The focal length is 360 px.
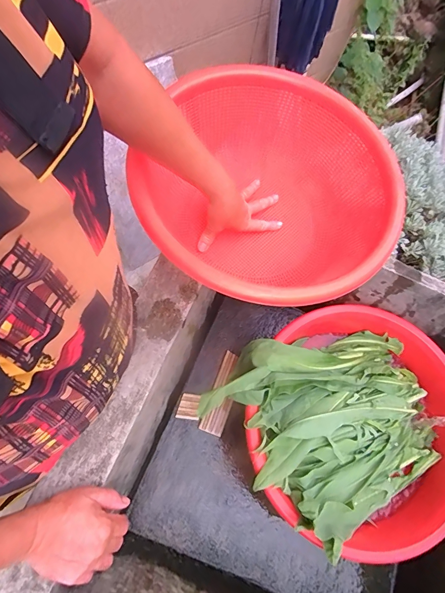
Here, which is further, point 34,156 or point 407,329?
point 407,329

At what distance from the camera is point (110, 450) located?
46.9 centimetres

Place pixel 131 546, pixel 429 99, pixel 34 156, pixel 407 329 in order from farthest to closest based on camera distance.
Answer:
1. pixel 429 99
2. pixel 407 329
3. pixel 131 546
4. pixel 34 156

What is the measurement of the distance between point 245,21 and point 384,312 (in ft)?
2.906

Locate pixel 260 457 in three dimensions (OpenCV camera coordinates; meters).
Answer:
(0.061, 0.258, 0.578)

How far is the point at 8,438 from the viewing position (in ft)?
0.878

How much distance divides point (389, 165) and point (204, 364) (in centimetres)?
49.5

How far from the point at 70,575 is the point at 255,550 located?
36.7cm

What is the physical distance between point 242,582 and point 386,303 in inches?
21.96

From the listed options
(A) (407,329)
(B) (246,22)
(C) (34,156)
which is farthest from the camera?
(B) (246,22)

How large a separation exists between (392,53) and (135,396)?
2.667 m

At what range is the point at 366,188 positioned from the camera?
23.09 inches

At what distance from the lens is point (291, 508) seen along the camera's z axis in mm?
564

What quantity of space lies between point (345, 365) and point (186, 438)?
0.334 meters

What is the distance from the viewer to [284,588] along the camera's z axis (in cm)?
62.8

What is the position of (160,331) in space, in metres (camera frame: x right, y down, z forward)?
(-0.092, 0.051, 0.533)

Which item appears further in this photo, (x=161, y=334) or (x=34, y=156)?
(x=161, y=334)

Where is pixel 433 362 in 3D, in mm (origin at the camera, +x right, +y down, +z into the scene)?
(401, 125, 686)

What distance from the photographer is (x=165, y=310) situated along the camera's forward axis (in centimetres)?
54.5

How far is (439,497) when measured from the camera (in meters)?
0.634

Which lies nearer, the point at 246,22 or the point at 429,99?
the point at 246,22

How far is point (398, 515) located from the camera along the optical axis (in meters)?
0.639

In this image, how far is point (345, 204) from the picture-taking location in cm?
63.2
